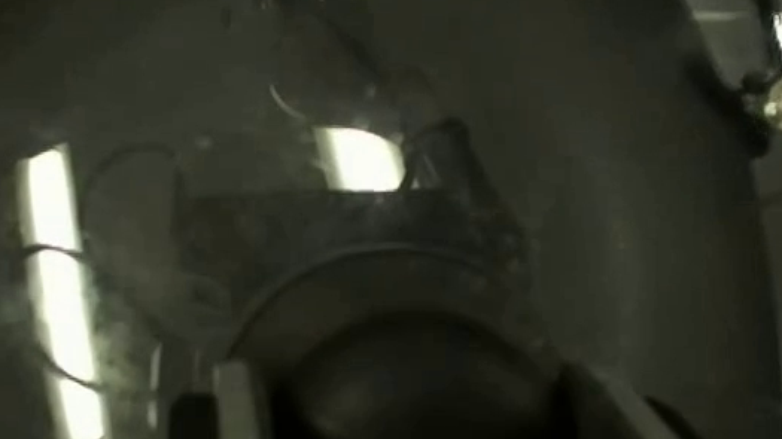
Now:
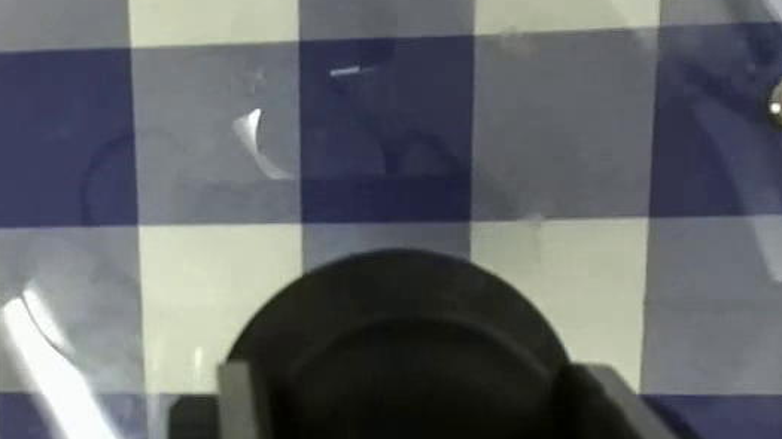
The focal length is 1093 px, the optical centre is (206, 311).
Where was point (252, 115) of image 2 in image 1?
out of view
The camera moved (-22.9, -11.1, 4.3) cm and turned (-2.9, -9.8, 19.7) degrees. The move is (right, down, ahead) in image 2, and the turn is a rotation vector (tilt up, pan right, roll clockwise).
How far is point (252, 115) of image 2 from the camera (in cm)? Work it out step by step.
Match in image 1: out of view, so can't triangulate
Depth by eye ≈ 27.3 cm
